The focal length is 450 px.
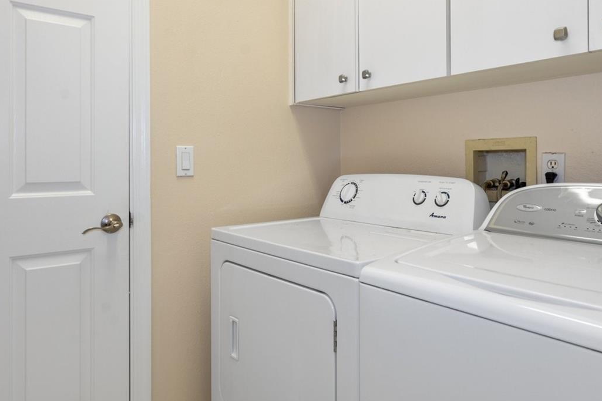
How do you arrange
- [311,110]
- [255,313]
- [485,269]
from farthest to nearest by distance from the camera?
[311,110], [255,313], [485,269]

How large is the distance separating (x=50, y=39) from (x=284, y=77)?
917 millimetres

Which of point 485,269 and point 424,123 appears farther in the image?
point 424,123

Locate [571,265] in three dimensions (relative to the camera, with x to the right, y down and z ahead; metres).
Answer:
(0.57, 0.13, 0.95)

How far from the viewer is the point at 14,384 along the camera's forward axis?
1440 millimetres

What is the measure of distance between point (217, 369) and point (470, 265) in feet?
3.38

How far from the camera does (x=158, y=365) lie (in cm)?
173

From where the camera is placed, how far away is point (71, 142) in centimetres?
147

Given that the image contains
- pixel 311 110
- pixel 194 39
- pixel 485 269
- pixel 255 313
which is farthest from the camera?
pixel 311 110

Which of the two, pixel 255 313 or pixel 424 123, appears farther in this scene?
pixel 424 123

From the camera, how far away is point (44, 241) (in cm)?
145

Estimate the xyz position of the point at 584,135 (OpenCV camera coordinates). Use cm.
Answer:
(90, -21, 139)

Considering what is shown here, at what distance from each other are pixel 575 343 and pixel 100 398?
1.49 m

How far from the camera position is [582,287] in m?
0.80

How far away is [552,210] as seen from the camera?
4.05 ft

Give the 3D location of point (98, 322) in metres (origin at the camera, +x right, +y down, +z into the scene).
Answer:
(-0.69, 0.41, 1.58)

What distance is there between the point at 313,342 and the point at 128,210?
84cm

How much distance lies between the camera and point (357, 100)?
75.5 inches

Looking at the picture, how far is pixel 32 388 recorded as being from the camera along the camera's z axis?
1.47m

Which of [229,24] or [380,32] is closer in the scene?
[380,32]

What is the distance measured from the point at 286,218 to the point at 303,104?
52 cm

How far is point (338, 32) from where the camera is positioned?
169cm

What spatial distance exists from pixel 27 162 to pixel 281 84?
1029 millimetres
